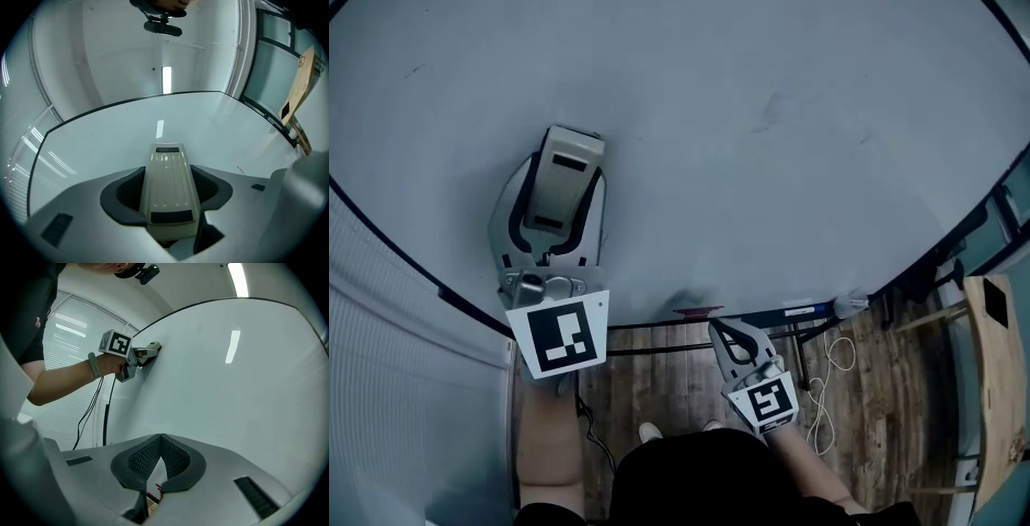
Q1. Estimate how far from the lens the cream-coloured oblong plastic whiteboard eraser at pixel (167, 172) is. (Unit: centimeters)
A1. 9.1

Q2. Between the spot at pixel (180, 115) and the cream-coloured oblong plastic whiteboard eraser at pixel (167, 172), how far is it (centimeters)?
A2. 16.7

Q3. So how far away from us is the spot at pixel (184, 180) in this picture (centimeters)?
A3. 8.4

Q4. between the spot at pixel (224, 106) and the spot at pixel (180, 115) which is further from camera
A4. spot at pixel (224, 106)

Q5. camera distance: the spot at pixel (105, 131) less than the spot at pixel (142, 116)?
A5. Yes.

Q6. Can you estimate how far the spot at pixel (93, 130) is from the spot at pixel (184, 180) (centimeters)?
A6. 22.9

